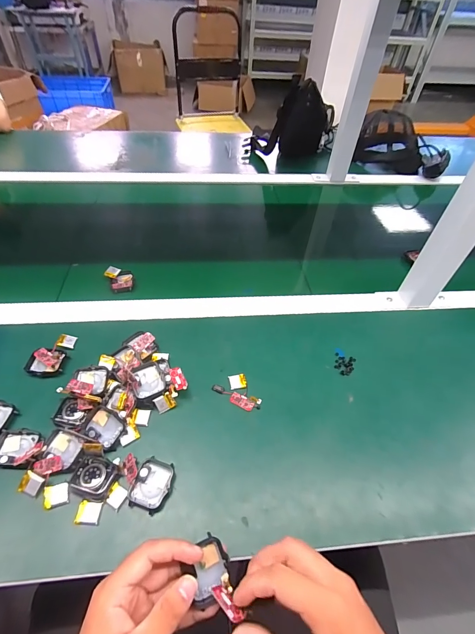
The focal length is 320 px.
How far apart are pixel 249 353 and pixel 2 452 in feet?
0.998

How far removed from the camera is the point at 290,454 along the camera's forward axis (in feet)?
1.194

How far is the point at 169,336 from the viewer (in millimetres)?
458

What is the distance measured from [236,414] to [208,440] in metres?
0.046

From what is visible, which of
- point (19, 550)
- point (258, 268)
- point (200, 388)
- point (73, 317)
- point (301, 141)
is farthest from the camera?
point (301, 141)

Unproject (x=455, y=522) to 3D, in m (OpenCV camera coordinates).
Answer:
(0.220, 0.207, 0.322)

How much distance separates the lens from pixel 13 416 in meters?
0.366

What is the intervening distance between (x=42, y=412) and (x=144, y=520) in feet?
0.566

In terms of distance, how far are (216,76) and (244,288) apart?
208.6 cm

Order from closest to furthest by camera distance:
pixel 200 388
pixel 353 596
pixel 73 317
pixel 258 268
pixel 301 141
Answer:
pixel 353 596, pixel 200 388, pixel 73 317, pixel 258 268, pixel 301 141

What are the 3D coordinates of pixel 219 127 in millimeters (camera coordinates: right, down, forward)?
(-134, -1394, 2351)

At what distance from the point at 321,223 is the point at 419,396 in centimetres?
60.2

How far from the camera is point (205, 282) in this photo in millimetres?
658

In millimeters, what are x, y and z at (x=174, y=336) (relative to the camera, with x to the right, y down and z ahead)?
(-91, 28, 459)

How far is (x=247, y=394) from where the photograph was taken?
0.406 meters

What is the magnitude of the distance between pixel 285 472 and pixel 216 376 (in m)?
0.141

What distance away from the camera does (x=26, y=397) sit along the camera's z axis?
0.384m

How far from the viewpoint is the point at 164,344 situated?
44.6cm

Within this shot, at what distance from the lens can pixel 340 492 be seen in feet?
1.120

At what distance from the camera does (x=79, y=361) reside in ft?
1.393

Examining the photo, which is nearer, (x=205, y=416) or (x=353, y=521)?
(x=353, y=521)

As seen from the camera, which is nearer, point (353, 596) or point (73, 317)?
point (353, 596)

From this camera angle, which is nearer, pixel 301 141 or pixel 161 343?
pixel 161 343
